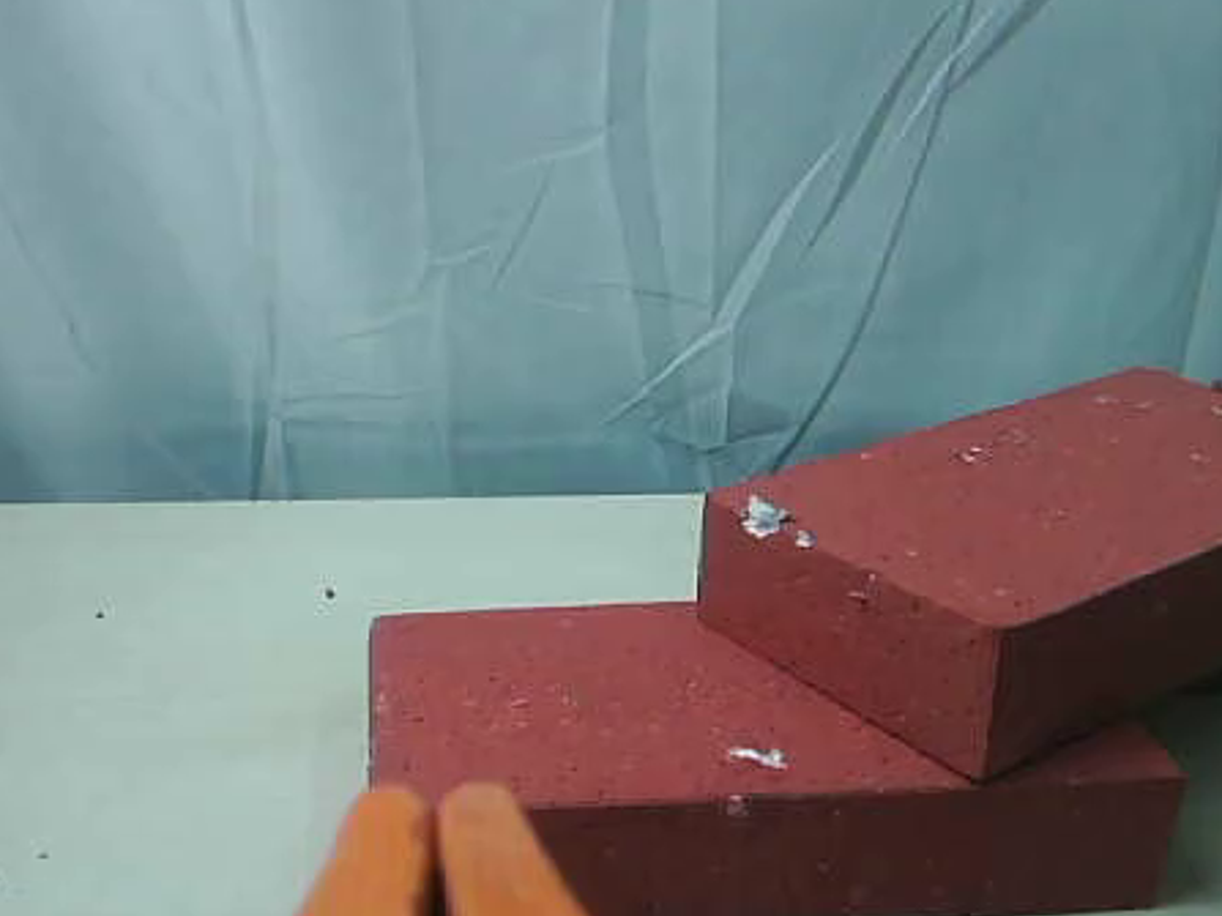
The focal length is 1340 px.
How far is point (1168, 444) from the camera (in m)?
0.477
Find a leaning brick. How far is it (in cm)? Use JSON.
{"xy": [1026, 556], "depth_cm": 40.9}
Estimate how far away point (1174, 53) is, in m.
0.625
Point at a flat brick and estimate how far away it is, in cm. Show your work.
Location: (643, 734)
Edge pixels: (370, 766), (1176, 766)
Size in the image = 1176 − 370 = 806 px
Physical size ≈ 23.7 cm
Distance = focal length × physical size / size in the image = 1340 × 23.7 / 806 = 39.4 cm
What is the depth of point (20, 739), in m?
0.512
